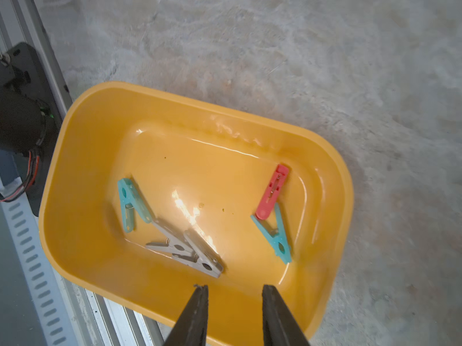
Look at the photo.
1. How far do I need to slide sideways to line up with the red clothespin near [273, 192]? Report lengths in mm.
right by 36
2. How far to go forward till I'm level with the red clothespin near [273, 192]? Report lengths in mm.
110
